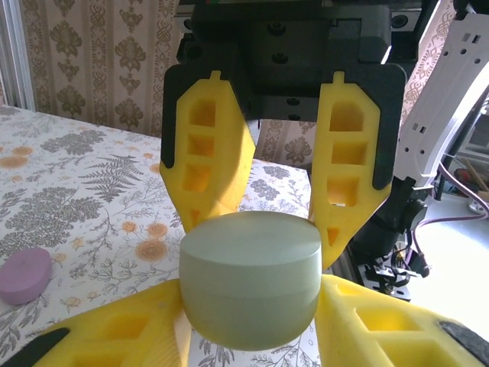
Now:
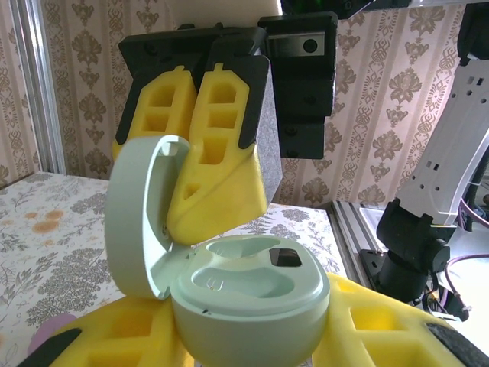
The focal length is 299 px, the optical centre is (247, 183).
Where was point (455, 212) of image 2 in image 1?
[434, 174]
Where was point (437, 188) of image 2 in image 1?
[422, 151]
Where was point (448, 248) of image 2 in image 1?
[426, 208]
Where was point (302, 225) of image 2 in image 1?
[282, 182]
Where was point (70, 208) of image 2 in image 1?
[40, 145]
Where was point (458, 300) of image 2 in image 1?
[421, 259]
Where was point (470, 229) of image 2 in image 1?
[439, 198]
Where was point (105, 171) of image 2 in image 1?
[79, 112]
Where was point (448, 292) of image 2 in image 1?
[413, 252]
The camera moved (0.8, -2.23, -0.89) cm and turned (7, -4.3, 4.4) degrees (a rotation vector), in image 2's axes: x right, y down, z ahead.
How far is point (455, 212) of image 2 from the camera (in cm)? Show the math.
Same point in image 1: (434, 174)
Lens distortion: small
Without the rotation = (434, 174) rotated by (-7, 4.3, -4.4) degrees = (467, 195)
Shift in y = 195 − 212 = -17 px
Pixels from centre = 195 − 183 = 12 px
Depth = (focal length × move down − pixels from centre × move ahead) / shift = (299 × (-2.23) − 12 × (-0.89)) / (-17) = (-666.77 − (-10.68)) / (-17) = -656.09 / (-17) = 38.6 cm
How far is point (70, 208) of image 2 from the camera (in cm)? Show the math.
Same point in image 1: (40, 145)
Lens distortion: small
Without the rotation = (40, 145) rotated by (-7, 4.3, -4.4) degrees = (72, 197)
Shift in y = 197 − 208 = -11 px
Pixels from centre = 197 − 183 = 14 px
Depth = (focal length × move down − pixels from centre × move ahead) / shift = (299 × (-2.23) − 14 × (-0.89)) / (-11) = (-666.77 − (-12.46)) / (-11) = -654.31 / (-11) = 59.5 cm
